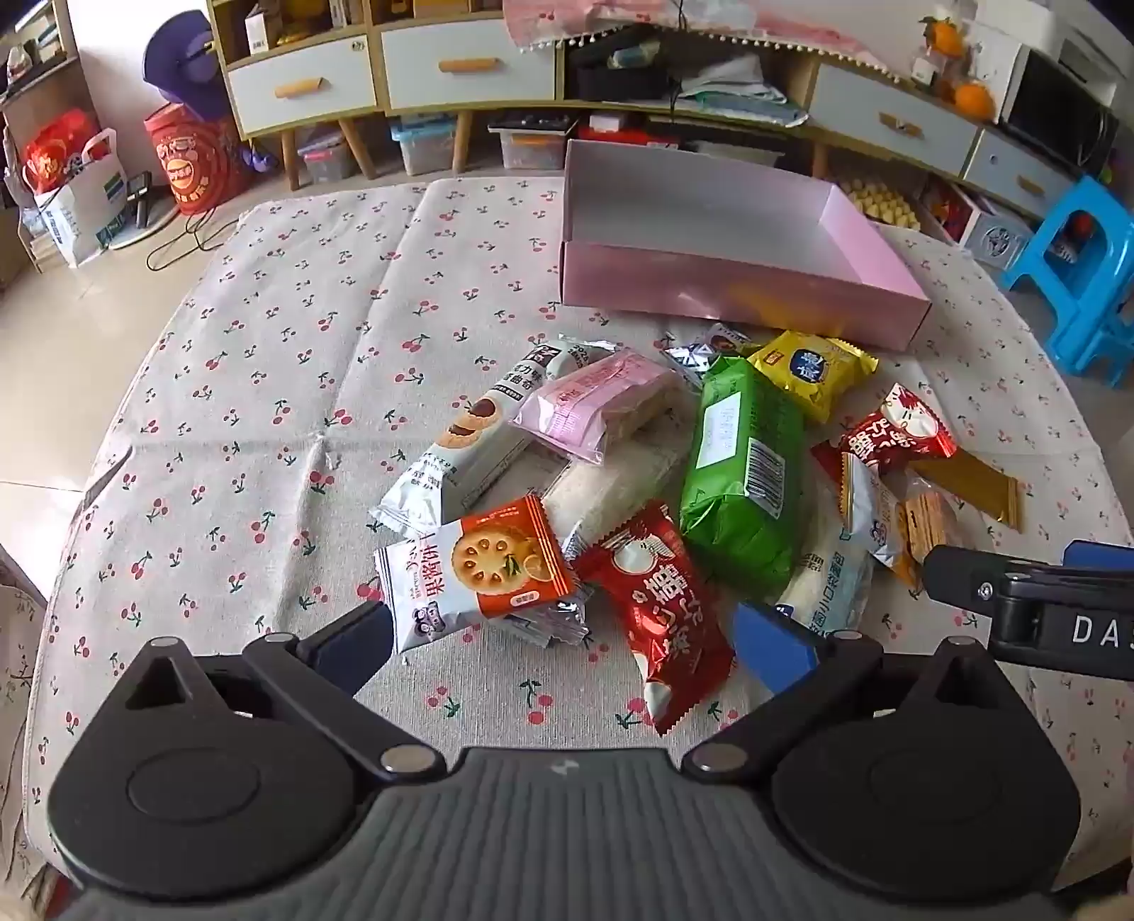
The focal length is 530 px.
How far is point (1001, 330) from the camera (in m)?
0.342
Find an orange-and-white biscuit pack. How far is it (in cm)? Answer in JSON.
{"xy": [483, 574], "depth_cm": 18.6}
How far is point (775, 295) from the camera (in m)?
0.285
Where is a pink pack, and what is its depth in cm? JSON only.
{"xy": [596, 404], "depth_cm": 21.7}
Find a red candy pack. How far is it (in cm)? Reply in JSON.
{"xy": [667, 610], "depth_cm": 18.3}
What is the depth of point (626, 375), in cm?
24.1
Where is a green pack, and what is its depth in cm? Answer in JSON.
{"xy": [745, 468], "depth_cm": 20.6}
